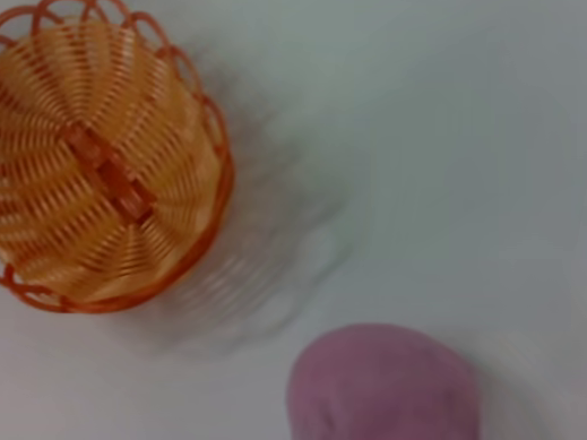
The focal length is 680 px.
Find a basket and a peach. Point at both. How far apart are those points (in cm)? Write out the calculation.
Basket: at (72, 153), depth ≈ 33.9 cm
Peach: at (385, 386), depth ≈ 20.9 cm
Offset in the image plane ≈ 15.5 cm
Depth offset = 33.9 - 20.9 = 13.0 cm
Straight-line distance = √(offset in the image plane² + depth offset²) = √(15.5² + 13.0²) = 20.2 cm
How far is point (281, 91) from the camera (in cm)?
33.1
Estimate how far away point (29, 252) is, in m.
0.297
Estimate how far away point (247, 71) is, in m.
0.342
